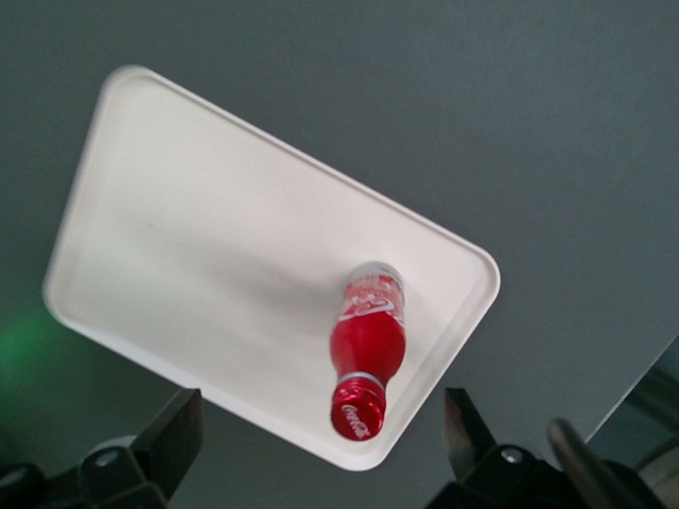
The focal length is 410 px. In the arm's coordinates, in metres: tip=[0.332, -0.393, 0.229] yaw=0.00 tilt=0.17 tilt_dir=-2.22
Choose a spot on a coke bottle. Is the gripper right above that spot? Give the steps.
Coke bottle: at (368, 334)
Spot straight below the gripper: (358, 252)
Offset right in the picture ~ 0.015 m
Offset up in the picture ~ -0.016 m
Picture right, in the arm's axes = (cos(yaw), sin(yaw)) = (cos(0.00), sin(0.00)) = (1.000, 0.000)
Picture up, in the arm's axes = (-sin(yaw), cos(yaw)) = (0.000, 1.000)
Move = offset right * picture right + offset up * picture up = 0.015 * (1.000, 0.000) + (-0.016) * (0.000, 1.000) = (0.015, -0.016) m
Goal = tip + move = (0.332, -0.393) + (0.015, -0.016) = (0.347, -0.409) m
Length of the move = sqrt(0.015**2 + (-0.016)**2) = 0.022 m
Lined up (within 0.02 m)? 0.022 >= 0.02, so no
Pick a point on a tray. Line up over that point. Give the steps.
Tray: at (210, 243)
Spot straight below the gripper: (358, 252)
Offset right in the picture ~ -0.135 m
Offset up in the picture ~ 0.008 m
Picture right, in the arm's axes = (cos(yaw), sin(yaw)) = (cos(0.00), sin(0.00)) = (1.000, 0.000)
Picture up, in the arm's axes = (-sin(yaw), cos(yaw)) = (0.000, 1.000)
Move = offset right * picture right + offset up * picture up = -0.135 * (1.000, 0.000) + 0.008 * (0.000, 1.000) = (-0.135, 0.008) m
Goal = tip + move = (0.332, -0.393) + (-0.135, 0.008) = (0.197, -0.385) m
Length of the move = sqrt((-0.135)**2 + 0.008**2) = 0.135 m
Lined up before moving (within 0.02 m)? 0.135 >= 0.02, so no
